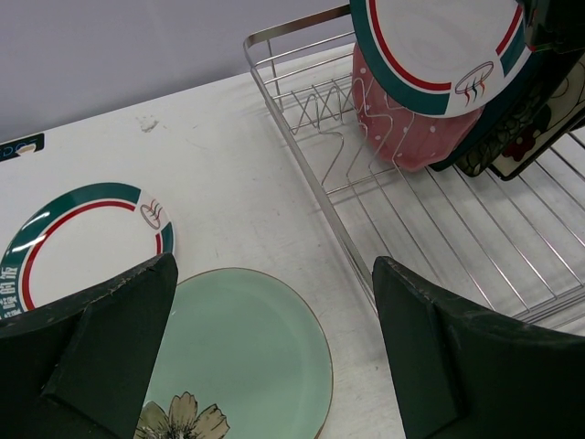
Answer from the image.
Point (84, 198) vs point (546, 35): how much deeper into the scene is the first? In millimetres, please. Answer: 266 millimetres
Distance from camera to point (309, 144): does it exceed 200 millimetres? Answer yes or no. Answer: yes
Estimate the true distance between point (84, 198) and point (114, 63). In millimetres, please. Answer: 196 millimetres
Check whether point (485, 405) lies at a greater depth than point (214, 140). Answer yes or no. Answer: no
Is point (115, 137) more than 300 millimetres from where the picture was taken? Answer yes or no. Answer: yes
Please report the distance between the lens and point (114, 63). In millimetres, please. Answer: 490 millimetres
